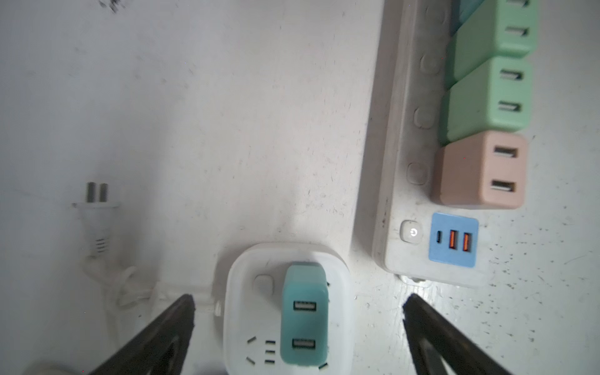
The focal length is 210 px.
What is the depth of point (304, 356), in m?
0.114
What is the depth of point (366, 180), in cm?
19.4
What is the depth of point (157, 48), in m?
0.214
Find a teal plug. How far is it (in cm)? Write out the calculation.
Pixel: (305, 294)
Edge pixels: (281, 313), (327, 314)
Size in pixels = sqrt((327 - 281)^2 + (314 - 313)^2) = 46 px
Real size ≈ 2.5 cm
Distance = focal length * real size / size in pixels = 210 * 2.5 / 46 = 11.4 cm
